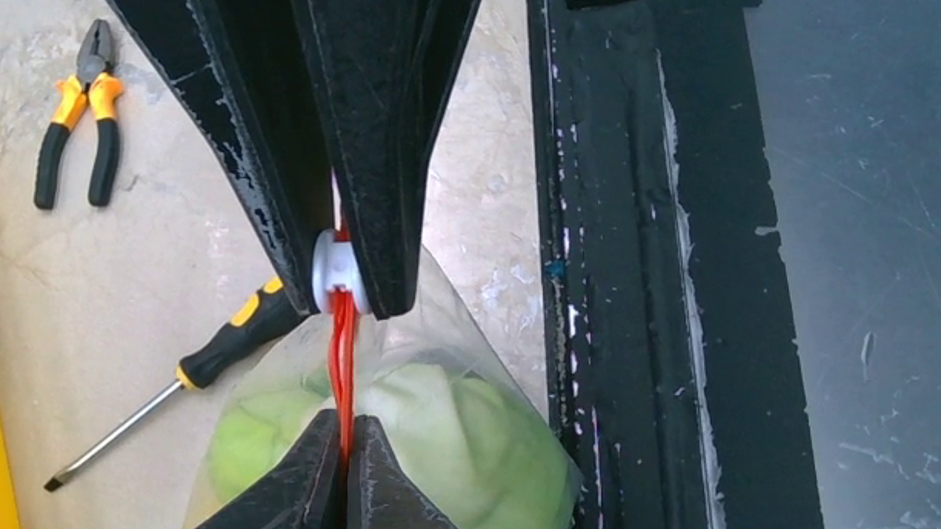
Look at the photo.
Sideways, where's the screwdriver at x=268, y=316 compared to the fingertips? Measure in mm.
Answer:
55 millimetres to the left
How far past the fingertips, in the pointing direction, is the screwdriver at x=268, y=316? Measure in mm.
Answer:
159 millimetres
